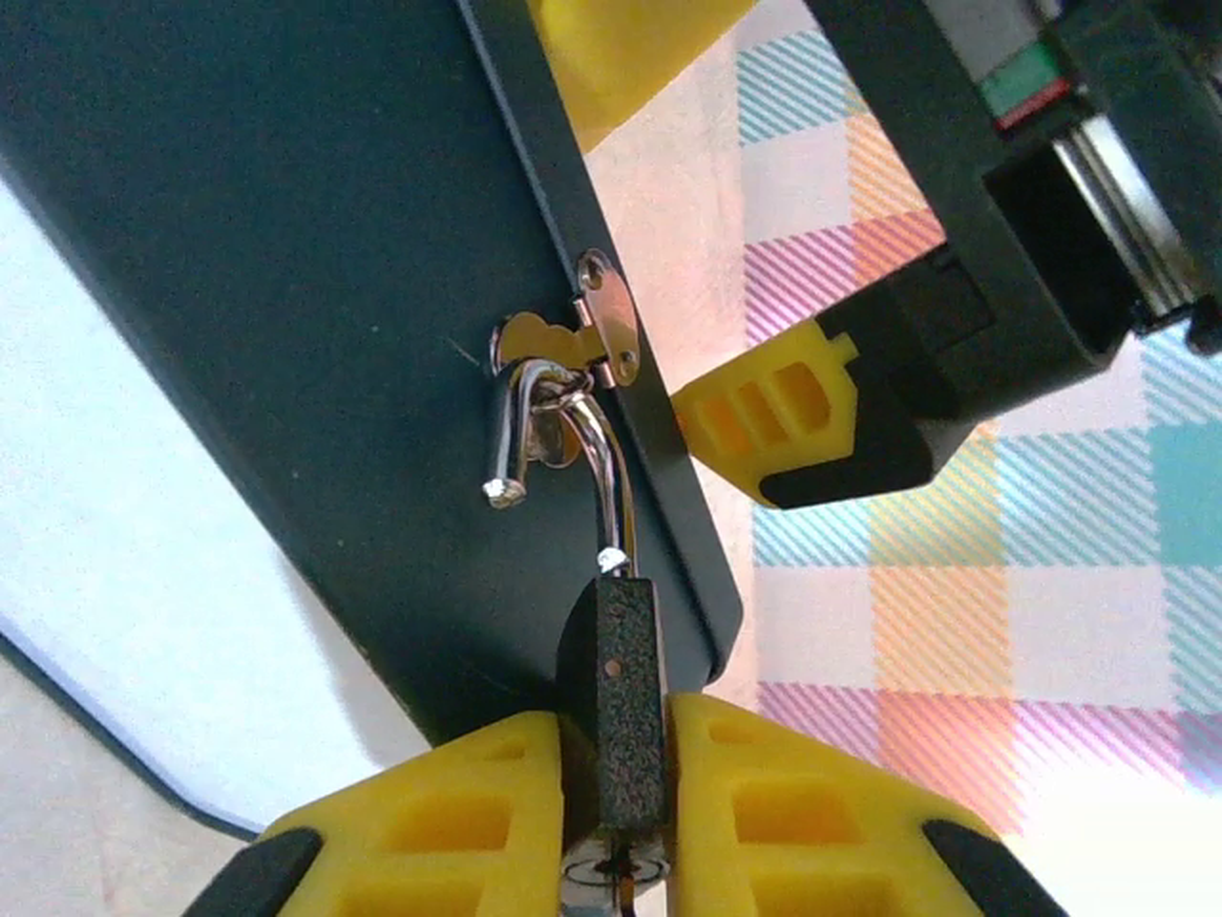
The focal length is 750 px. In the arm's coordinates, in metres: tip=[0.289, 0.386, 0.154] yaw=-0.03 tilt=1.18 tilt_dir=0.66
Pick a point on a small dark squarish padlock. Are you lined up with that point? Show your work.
Small dark squarish padlock: pixel (615, 677)
Where the gripper would land if lowered vertically: (38, 685)
Error right in the picture ≈ -0.012 m (as if seen from straight overhead; perspective puts the point's pixel right of the landing spot)
Error up in the picture ≈ 0.011 m
Picture right, in the arm's axes = (cos(yaw), sin(yaw)) = (cos(-0.03), sin(-0.03)) = (1.000, -0.030)
Picture up, in the arm's axes = (-sin(yaw), cos(yaw)) = (0.030, 1.000)
Move = error right × picture right + error up × picture up = -0.012 × (1.000, -0.030) + 0.011 × (0.030, 1.000) = (-0.012, 0.011) m
New position = tip + move = (0.289, 0.386) + (-0.012, 0.011) = (0.277, 0.397) m
Distance to move = √((-0.012)² + 0.011²) = 0.016 m
Lined up (within 0.02 m)? 0.016 < 0.02, so yes
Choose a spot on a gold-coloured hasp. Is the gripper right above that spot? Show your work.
Gold-coloured hasp: pixel (606, 321)
Where the gripper would land if lowered vertically: (38, 685)
Error right in the picture ≈ 0.012 m
Error up in the picture ≈ 0.060 m
Picture right, in the arm's axes = (cos(yaw), sin(yaw)) = (cos(-0.03), sin(-0.03)) = (1.000, -0.030)
Picture up, in the arm's axes = (-sin(yaw), cos(yaw)) = (0.030, 1.000)
Move = error right × picture right + error up × picture up = 0.012 × (1.000, -0.030) + 0.060 × (0.030, 1.000) = (0.014, 0.060) m
New position = tip + move = (0.289, 0.386) + (0.014, 0.060) = (0.303, 0.446) m
Distance to move = √(0.014² + 0.060²) = 0.062 m
Lined up (within 0.02 m)? 0.062 ≥ 0.02, so no
